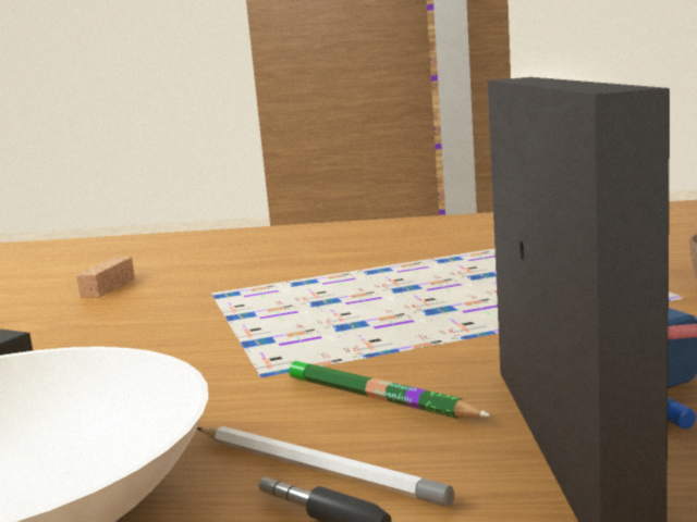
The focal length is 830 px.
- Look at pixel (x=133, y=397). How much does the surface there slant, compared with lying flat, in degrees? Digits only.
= 47
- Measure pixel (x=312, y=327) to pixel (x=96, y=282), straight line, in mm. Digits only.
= 227
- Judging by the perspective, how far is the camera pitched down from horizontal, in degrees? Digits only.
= 14
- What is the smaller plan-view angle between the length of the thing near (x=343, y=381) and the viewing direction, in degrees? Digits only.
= 49
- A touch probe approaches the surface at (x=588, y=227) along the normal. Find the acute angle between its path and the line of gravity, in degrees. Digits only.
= 90
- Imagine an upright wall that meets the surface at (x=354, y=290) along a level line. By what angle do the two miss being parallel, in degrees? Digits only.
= 90
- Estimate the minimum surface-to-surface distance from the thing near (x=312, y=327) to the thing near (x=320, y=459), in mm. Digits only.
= 77
